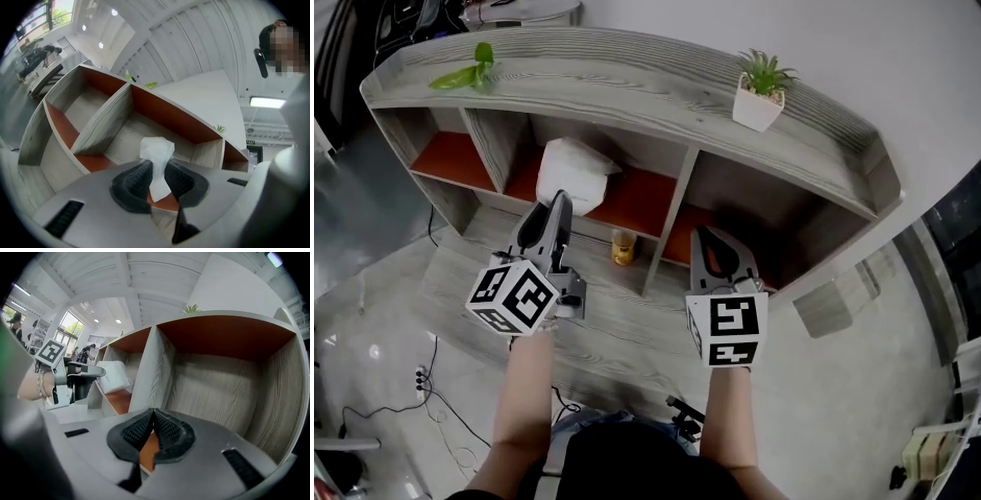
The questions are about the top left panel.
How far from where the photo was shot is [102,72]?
172mm

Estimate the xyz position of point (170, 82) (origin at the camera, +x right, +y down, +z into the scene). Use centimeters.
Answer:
(37.8, -106.3, 172.5)

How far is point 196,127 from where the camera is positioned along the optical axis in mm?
193

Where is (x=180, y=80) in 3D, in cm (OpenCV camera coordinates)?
(52.7, -94.2, 144.2)

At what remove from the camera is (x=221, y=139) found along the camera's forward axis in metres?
0.168

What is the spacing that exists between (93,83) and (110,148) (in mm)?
306

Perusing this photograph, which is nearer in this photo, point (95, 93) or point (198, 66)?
point (95, 93)

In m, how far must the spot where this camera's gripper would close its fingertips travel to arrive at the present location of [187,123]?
0.132

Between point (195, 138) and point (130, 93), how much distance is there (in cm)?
26.7

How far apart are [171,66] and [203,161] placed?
1.637 metres

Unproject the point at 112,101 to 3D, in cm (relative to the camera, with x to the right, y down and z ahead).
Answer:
(-9.4, -4.7, 14.3)

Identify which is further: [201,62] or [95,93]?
[201,62]

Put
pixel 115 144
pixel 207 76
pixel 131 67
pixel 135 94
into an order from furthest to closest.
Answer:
pixel 131 67 > pixel 207 76 > pixel 115 144 > pixel 135 94

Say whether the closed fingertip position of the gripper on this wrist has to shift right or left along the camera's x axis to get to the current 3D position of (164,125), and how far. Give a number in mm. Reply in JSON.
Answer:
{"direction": "right", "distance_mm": 24}

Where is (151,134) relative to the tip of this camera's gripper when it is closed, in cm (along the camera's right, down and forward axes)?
(-2.4, -1.2, 15.6)

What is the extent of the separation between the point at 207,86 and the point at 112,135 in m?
1.192

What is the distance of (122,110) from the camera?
0.202m

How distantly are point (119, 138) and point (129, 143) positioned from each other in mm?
41

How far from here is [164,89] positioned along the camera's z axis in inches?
62.09

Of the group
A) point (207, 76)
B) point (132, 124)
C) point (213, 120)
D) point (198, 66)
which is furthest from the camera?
point (198, 66)

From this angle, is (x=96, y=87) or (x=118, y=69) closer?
(x=96, y=87)

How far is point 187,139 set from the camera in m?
0.283

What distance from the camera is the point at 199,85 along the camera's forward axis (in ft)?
3.140

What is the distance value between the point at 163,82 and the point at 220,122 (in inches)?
71.62

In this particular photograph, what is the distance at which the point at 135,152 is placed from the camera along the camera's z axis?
0.230 metres

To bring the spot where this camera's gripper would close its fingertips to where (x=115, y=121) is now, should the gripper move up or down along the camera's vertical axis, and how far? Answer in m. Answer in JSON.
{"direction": "up", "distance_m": 0.059}

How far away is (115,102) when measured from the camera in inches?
6.02
